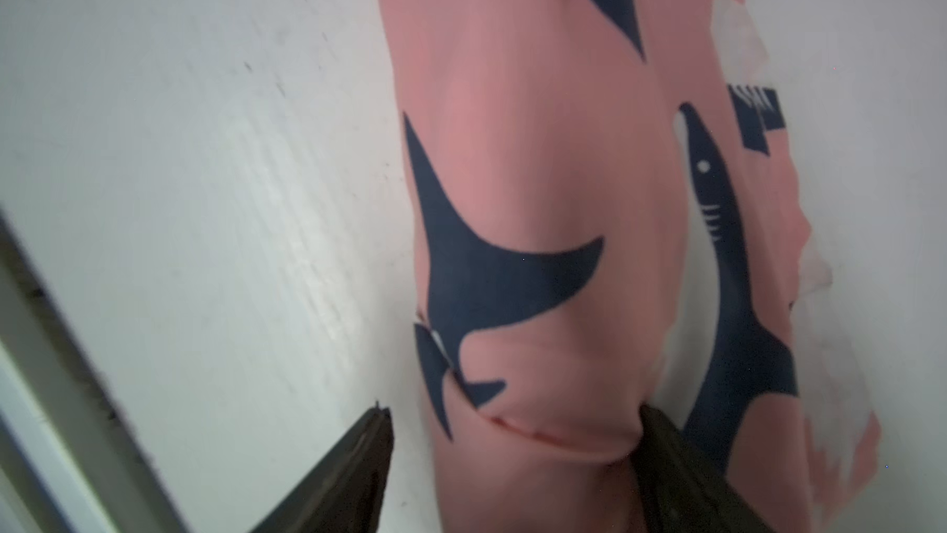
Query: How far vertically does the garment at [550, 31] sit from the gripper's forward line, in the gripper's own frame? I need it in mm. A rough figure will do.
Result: 89 mm up
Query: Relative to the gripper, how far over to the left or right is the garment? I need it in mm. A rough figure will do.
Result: 9 mm to the right
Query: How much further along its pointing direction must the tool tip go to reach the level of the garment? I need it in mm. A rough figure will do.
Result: 19 mm
